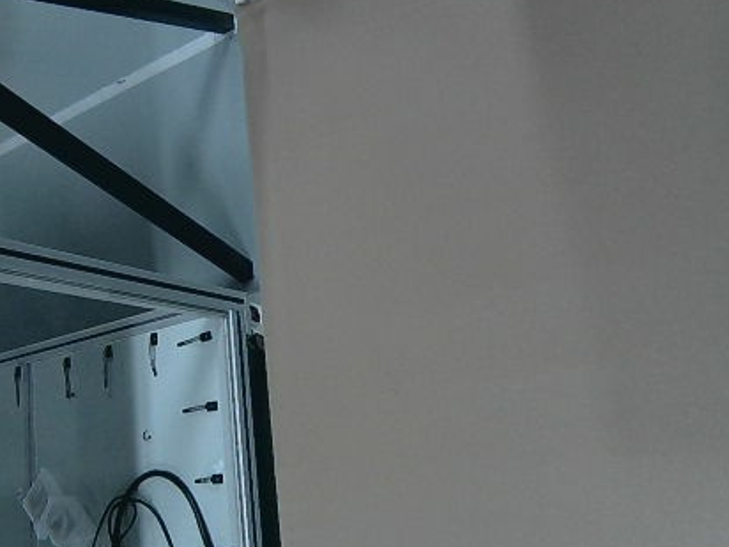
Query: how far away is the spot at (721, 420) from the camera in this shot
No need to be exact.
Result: 40cm.
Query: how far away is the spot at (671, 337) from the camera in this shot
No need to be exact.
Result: 42cm.
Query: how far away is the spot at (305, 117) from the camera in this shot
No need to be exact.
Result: 54cm.
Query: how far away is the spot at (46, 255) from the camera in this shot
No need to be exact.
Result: 107cm.
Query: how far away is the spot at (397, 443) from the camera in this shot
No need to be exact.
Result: 48cm.
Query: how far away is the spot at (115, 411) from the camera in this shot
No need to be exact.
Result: 154cm.
